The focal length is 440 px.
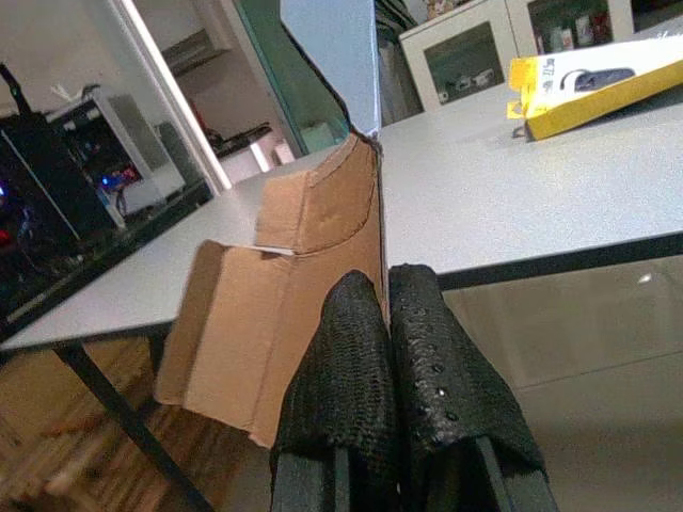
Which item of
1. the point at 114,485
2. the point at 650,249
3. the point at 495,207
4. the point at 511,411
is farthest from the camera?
the point at 114,485

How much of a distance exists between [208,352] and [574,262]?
0.771ft

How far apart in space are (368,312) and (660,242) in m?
0.269

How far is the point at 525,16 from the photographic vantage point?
140.1 cm

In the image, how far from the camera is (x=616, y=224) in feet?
0.952

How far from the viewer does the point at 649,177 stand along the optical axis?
323 millimetres

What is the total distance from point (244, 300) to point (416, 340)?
15.3 cm

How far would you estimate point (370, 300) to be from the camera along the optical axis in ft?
0.256

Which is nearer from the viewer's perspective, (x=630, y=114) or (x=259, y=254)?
(x=259, y=254)

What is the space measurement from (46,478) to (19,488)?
6.1 centimetres

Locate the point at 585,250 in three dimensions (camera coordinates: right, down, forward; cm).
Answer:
(15.9, -0.2, 28.3)

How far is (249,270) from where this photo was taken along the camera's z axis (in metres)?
0.213

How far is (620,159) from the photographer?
363 mm

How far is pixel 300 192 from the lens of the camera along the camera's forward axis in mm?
207

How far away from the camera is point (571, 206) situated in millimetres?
335

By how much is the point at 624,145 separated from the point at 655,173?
0.228 feet

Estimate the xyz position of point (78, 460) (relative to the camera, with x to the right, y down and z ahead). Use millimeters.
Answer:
(-490, 383, 797)

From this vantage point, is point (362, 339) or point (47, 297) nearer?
point (362, 339)

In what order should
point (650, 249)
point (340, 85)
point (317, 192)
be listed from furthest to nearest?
point (650, 249), point (317, 192), point (340, 85)

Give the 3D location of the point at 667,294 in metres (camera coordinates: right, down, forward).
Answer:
(0.811, 0.104, 1.076)

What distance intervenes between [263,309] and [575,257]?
210 millimetres

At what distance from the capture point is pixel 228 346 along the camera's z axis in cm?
20.1

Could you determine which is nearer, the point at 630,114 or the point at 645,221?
the point at 645,221
